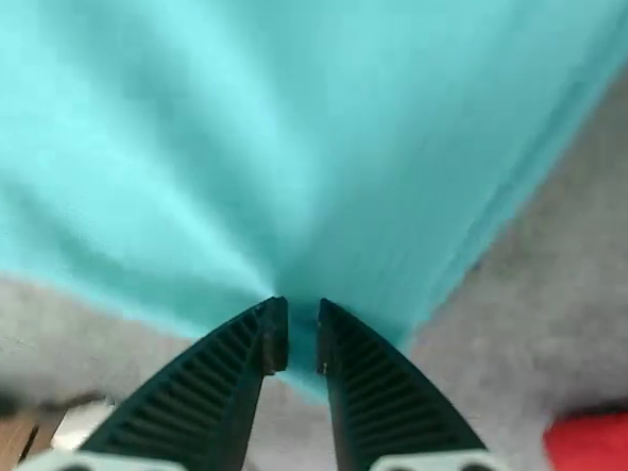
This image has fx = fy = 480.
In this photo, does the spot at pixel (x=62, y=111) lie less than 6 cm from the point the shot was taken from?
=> no
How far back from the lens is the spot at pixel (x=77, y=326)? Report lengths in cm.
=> Roughly 19.3 cm.
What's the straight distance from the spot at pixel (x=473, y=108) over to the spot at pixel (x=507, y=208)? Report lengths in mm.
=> That's roughly 25 mm.
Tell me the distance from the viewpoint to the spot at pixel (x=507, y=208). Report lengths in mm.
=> That's 106 mm.
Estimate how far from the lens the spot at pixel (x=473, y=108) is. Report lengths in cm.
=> Its depth is about 9.3 cm.
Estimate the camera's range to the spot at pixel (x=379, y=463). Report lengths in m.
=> Roughly 0.075 m.
